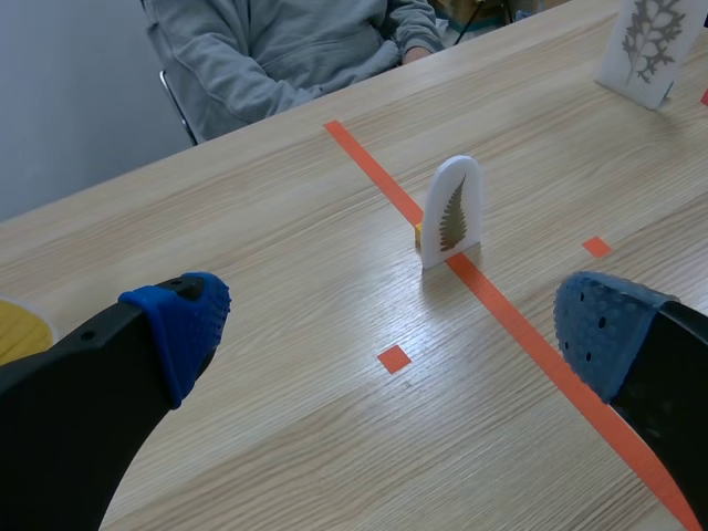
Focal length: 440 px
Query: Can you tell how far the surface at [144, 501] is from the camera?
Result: ~304 millimetres
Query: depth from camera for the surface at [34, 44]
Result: ~779 millimetres
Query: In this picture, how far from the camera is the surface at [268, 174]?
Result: ~510 millimetres
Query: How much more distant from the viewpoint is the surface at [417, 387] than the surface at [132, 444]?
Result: ~254 millimetres
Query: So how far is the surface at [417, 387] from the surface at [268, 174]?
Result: ~309 millimetres
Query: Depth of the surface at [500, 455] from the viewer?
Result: ~298 millimetres
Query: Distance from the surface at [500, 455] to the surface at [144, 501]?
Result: ~252 millimetres
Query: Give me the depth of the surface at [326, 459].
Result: ~309 millimetres
